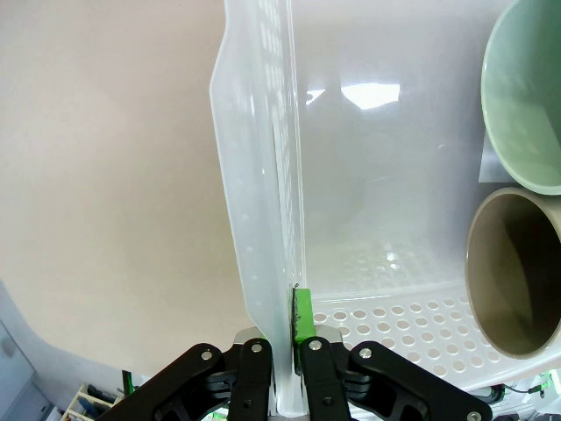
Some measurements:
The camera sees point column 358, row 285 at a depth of 8.9 in.
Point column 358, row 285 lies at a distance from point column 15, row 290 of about 17.4 in.
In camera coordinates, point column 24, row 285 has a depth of 12.2 in.
